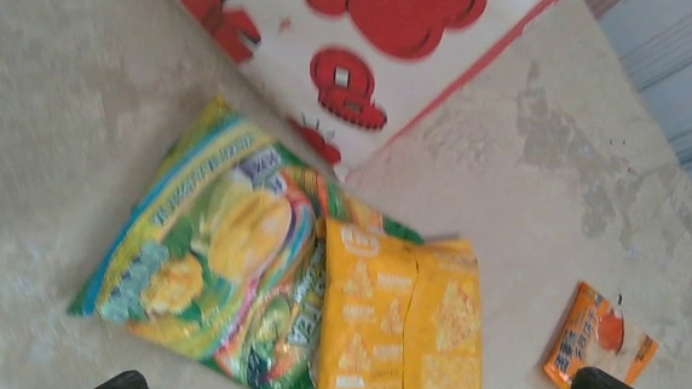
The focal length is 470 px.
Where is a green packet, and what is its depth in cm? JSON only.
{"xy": [211, 274], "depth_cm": 22.1}
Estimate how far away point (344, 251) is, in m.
0.235
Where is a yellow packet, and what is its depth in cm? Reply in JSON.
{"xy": [399, 372], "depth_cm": 25.5}
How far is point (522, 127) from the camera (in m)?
0.409
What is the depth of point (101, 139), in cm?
24.1
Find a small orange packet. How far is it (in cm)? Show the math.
Pixel: (595, 336)
Edge pixels: (562, 326), (631, 383)
Size in the image = sqrt((631 - 562)**2 + (383 - 326)**2) = 89 px
Physical size ~ 7.0 cm
Distance from the camera = focal length * physical size / size in the image = 470 * 7.0 / 89 = 37.0 cm
